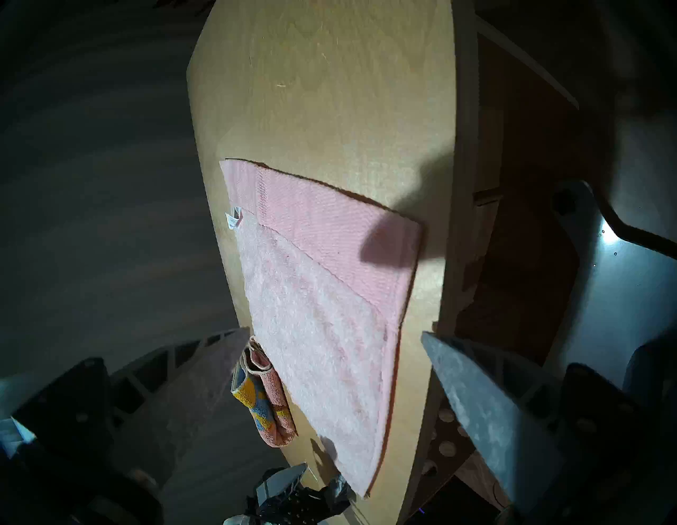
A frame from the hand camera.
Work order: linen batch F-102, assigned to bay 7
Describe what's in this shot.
A wrist-style camera view between two gripper fingers shows a pink cloth spread on a light wooden table, with a rolled or folded multicolored cloth near the table edge and another gripper at the bottom.
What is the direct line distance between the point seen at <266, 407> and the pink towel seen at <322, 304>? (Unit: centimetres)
Around 37.5 centimetres.
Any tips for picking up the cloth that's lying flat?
Pinch it gently at a corner or edge and lift slowly so it doesn't bunch up.
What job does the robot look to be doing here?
It looks like it's folding or laying out cloths on a table.
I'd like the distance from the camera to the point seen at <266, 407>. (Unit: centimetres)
Around 46.4 centimetres.
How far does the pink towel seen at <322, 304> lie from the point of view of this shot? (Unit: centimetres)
Around 20.6 centimetres.
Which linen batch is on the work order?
Batch F-102
